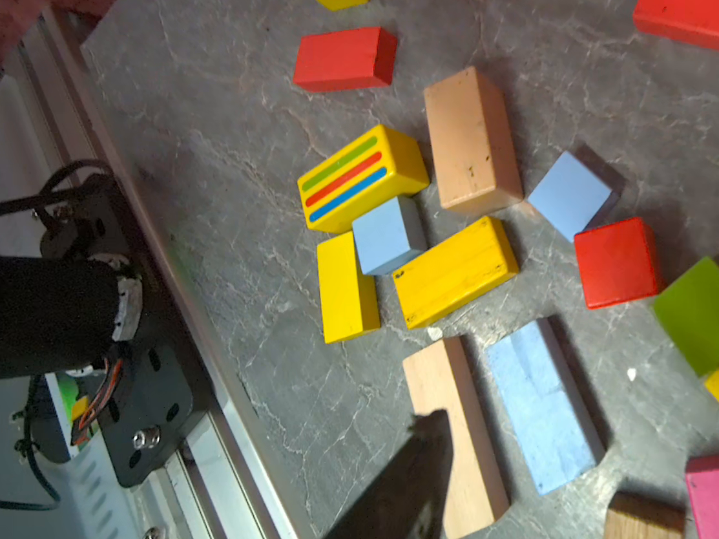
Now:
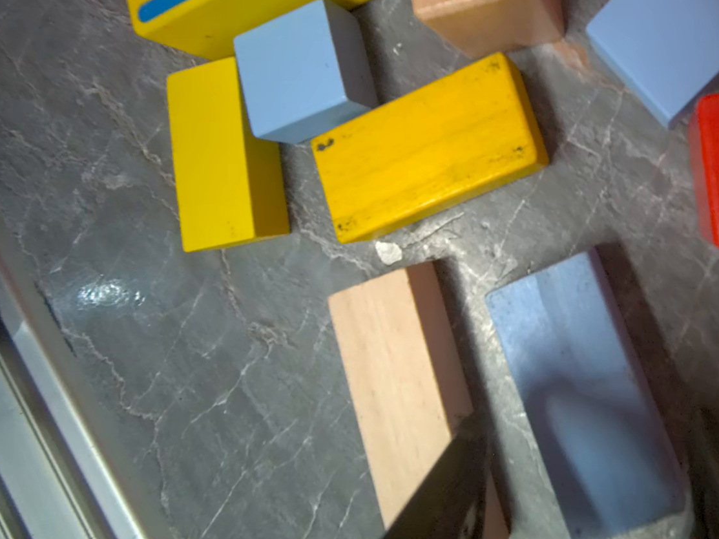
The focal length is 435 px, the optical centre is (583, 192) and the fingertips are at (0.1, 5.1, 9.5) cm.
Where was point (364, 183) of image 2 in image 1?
[420, 294]
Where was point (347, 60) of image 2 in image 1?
[409, 227]
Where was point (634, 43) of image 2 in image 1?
[551, 205]
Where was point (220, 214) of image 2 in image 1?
[344, 319]
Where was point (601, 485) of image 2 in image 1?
[551, 458]
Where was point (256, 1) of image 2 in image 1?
[364, 203]
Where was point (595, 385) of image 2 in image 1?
[545, 397]
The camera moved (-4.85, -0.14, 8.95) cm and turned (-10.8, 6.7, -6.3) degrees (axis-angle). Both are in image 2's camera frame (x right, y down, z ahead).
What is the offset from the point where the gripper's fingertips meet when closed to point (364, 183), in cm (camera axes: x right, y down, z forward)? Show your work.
Match in image 1: (420, 294)
Lens distortion: small
With the camera's turn undone = (420, 294) rotated by (10.8, -6.7, 6.3) degrees = (357, 192)
Shift in y = 192 - 183 = 9 px, too small to triangulate
Depth ≈ 11.6 cm
Right of the camera = (x - centre x) × depth / focal length = (364 - 583) × 11.6 / 435 = -5.8 cm
Down from the camera = (y - centre y) × depth / focal length = (183 - 192) × 11.6 / 435 = -0.2 cm
Offset = (right, down, depth) - fingertips = (-5.8, -0.2, 11.6) - (0.1, 5.1, 9.5) = (-5.9, -5.3, 2.1) cm
Would the fingertips close on that exact spot? no
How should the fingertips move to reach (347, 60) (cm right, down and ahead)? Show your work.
Match in image 1: (409, 227)
Lens distortion: small, but non-square pixels can throw off triangulation
Depth ≈ 12.2 cm
Right of the camera ≈ -6.6 cm
Down from the camera ≈ -3.5 cm
Offset = (right, down, depth) - fingertips = (-6.6, -3.5, 12.2) - (0.1, 5.1, 9.5) = (-6.7, -8.6, 2.7) cm
Would the fingertips close on that exact spot? no
